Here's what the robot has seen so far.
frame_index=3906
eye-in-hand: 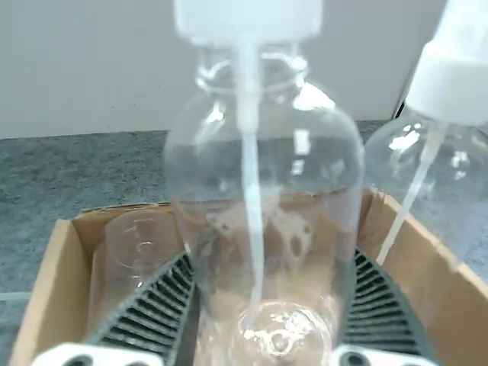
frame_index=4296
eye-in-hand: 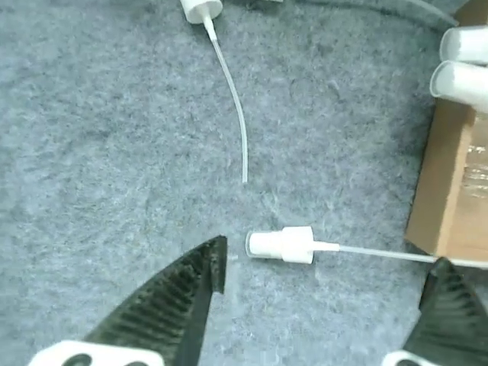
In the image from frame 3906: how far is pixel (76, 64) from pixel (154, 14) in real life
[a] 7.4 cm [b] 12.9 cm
b
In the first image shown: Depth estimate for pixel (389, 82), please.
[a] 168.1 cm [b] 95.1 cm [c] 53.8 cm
c
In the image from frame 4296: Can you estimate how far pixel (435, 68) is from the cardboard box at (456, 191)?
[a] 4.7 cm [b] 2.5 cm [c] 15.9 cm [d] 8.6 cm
d
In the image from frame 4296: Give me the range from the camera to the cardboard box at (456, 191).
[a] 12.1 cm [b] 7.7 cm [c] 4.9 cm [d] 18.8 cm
d
